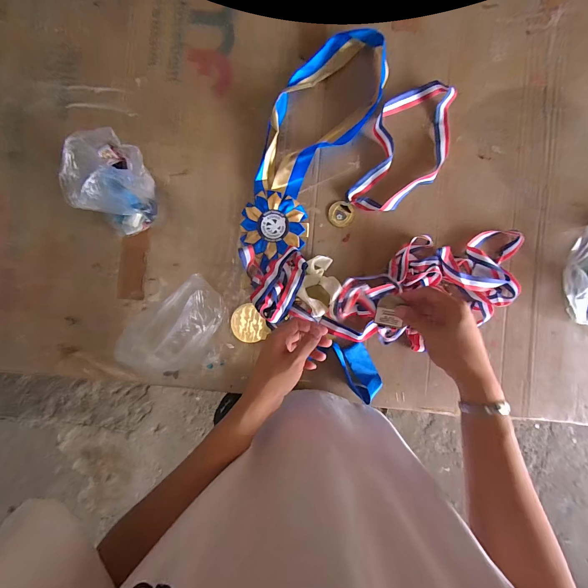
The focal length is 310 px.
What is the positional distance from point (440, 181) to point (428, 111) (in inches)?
5.30

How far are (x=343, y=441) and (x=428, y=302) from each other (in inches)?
8.27

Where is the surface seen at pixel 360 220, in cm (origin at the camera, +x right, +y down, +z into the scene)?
(12.5, -13.9, 58.7)

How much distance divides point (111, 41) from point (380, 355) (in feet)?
2.682

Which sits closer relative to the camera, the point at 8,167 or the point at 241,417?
the point at 241,417

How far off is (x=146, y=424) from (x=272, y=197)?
1.214m

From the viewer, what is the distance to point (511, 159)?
23.42 inches

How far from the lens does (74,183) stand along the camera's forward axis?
16.99 inches

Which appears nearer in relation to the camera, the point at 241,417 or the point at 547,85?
the point at 241,417

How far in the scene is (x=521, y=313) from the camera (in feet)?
1.919

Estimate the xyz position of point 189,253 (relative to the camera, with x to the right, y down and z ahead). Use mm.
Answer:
(-201, -79, 601)

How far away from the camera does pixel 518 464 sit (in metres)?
0.328

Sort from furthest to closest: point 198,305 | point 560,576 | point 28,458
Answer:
point 28,458 → point 198,305 → point 560,576

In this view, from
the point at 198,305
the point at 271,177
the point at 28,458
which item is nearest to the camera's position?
the point at 198,305

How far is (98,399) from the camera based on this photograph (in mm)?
1337

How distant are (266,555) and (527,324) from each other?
594 mm

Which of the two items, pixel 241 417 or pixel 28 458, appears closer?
pixel 241 417

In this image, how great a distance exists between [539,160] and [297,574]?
2.450 feet

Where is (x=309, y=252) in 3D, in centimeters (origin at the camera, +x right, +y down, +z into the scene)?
(2.9, -7.9, 58.9)

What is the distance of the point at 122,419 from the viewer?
133.3cm

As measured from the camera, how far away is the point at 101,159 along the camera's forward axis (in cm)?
49.9

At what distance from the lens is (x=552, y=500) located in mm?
1332

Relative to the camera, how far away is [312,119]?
0.594m
